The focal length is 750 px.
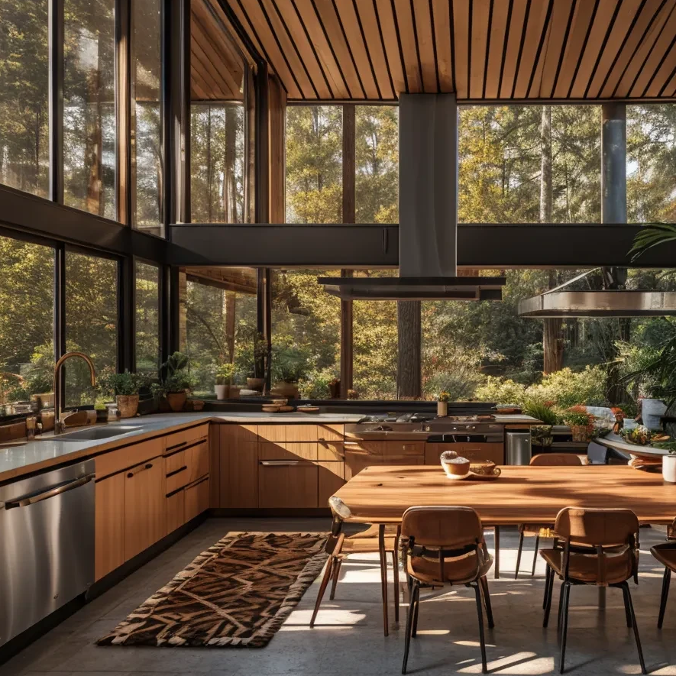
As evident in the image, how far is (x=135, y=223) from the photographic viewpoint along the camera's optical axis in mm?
6671

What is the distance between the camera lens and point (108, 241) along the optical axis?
6.02 metres

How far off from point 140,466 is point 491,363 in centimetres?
941

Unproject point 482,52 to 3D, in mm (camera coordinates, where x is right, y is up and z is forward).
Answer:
(1502, 2962, 7867)

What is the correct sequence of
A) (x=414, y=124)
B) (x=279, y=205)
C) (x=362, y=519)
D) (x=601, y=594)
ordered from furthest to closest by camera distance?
(x=279, y=205)
(x=414, y=124)
(x=601, y=594)
(x=362, y=519)

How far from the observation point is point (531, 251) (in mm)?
7353

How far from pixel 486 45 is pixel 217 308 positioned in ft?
12.8

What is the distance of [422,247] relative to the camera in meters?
7.31

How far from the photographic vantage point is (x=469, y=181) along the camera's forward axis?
1175 centimetres

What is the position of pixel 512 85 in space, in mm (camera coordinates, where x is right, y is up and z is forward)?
(2032, 2928, 8766)

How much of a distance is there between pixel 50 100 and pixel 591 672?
15.6ft

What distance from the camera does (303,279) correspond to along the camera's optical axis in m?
10.3

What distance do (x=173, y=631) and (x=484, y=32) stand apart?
6.18m

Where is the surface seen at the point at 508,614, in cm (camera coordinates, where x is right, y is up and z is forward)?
(100, -162, 432)

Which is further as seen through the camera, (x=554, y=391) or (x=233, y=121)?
(x=554, y=391)

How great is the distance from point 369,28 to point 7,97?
12.9 feet

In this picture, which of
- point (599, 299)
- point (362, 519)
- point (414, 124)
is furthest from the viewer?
point (414, 124)

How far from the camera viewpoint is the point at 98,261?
20.1 feet

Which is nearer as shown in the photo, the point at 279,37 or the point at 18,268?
the point at 18,268

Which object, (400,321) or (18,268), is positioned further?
(400,321)

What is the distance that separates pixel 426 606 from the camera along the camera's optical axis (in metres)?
4.48

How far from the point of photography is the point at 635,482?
13.6 ft

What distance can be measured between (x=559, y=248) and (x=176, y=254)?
3727 millimetres
